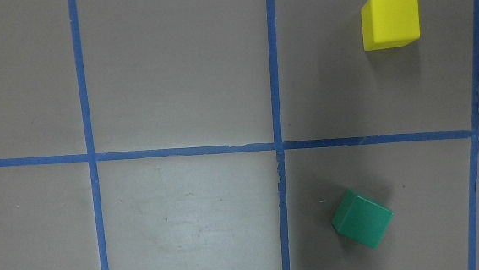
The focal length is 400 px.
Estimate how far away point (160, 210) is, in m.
0.521
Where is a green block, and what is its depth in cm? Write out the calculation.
Position in the image: (361, 218)
Opposite edges: (339, 208), (385, 231)
Size in the image = √((385 − 339)² + (231 − 208)²) = 51 px
True size ≈ 6.0 cm
Distance = focal length × true size / size in the image = 400 × 6.0 / 51 = 47.1 cm
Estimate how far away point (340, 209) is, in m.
0.499
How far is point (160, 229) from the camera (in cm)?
52.7
